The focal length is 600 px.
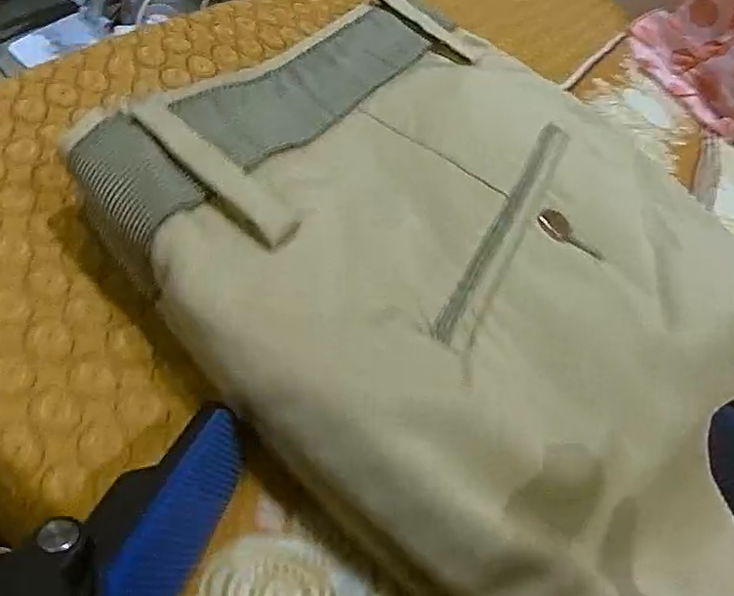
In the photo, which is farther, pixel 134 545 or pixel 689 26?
pixel 689 26

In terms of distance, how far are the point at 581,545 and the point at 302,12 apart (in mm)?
218

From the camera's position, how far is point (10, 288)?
11.7 centimetres

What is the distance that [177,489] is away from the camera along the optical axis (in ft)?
0.30

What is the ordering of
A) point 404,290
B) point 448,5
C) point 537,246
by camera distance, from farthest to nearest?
point 448,5 > point 537,246 > point 404,290

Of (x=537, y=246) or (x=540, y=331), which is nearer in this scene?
(x=540, y=331)

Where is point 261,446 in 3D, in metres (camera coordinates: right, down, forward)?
(-0.023, 0.031, 0.123)

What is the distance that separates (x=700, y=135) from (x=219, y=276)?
1.210 ft

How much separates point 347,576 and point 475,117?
0.15 metres

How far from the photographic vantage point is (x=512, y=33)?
12.31 inches

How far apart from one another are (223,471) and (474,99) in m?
0.16

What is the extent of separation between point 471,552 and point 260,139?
10.9cm

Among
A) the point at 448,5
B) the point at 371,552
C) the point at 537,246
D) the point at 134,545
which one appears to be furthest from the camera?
the point at 448,5

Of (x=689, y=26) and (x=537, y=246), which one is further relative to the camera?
(x=689, y=26)

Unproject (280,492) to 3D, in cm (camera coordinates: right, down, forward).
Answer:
(-1.9, 4.0, 11.8)

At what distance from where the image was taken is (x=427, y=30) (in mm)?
223

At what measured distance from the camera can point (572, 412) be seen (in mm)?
129

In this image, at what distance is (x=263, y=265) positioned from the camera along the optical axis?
0.12 meters

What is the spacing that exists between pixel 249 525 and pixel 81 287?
0.06 meters

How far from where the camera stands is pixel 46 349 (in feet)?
0.37

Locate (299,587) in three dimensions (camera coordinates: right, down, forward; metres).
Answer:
(-0.015, 0.057, 0.108)

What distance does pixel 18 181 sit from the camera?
13.1 cm

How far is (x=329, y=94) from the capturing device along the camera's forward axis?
18.0 cm
